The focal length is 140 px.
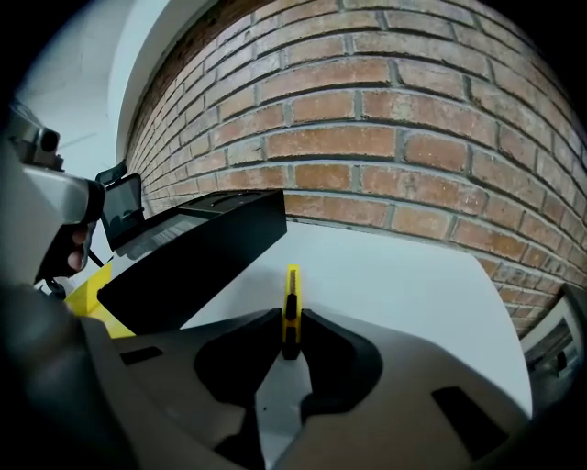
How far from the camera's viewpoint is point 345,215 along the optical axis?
0.803ft

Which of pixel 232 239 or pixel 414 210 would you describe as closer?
pixel 232 239

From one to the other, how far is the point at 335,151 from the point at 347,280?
19.8 cm

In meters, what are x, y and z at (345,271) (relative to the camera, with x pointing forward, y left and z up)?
(0.167, -0.064, -0.039)

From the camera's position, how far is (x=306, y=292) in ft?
0.479

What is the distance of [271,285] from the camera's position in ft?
0.520

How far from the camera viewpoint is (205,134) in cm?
28.7

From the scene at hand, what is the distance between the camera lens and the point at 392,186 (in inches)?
7.30

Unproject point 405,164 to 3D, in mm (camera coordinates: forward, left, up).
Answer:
(160, -168, 114)

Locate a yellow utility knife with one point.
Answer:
(293,294)

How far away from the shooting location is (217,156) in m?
0.308

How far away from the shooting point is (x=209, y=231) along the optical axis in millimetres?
125

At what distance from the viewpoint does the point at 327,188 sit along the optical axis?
0.774ft

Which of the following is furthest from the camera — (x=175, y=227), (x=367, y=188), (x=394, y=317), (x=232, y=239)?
(x=367, y=188)

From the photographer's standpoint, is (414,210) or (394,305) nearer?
(394,305)

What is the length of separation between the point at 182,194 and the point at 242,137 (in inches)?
16.78

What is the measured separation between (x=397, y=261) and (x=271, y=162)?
0.282m

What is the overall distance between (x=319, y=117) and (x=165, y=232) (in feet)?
0.983
